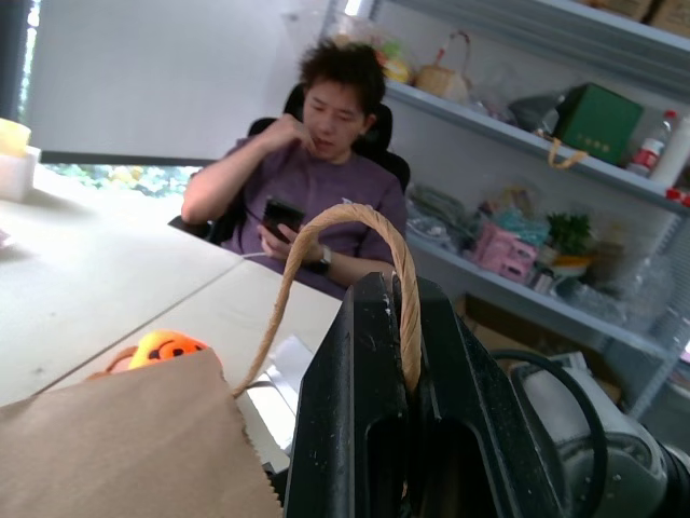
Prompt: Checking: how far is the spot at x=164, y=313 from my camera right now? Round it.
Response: 46 centimeters from the camera.

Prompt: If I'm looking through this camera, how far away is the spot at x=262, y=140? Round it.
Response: That's 96 centimeters.

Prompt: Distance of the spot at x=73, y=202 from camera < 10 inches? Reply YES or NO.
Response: NO

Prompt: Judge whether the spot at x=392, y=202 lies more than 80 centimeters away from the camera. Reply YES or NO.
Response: YES

